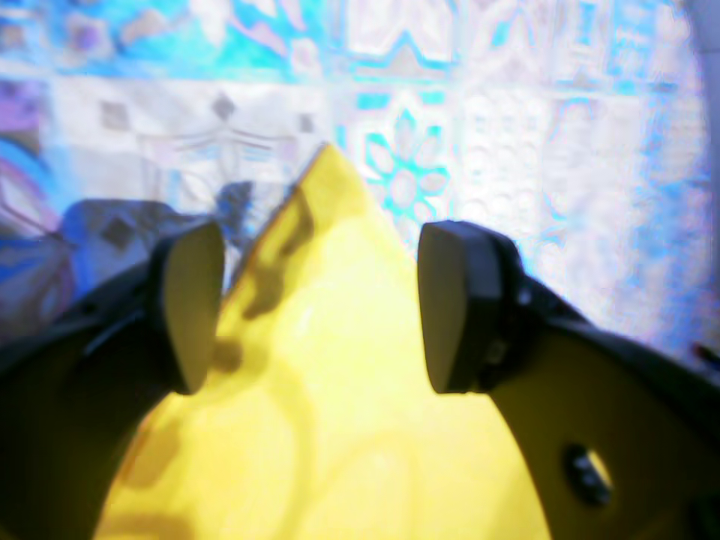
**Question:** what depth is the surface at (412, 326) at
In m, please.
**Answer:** Maybe 0.22 m.

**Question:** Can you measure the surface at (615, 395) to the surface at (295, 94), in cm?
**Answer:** ~14 cm

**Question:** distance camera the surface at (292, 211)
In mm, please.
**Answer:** The camera is 157 mm from the surface at (292, 211).

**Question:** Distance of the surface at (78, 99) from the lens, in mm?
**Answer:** Close to 107 mm.

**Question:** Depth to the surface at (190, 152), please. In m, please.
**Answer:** Somewhere near 0.13 m.

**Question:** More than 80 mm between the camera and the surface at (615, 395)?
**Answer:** no

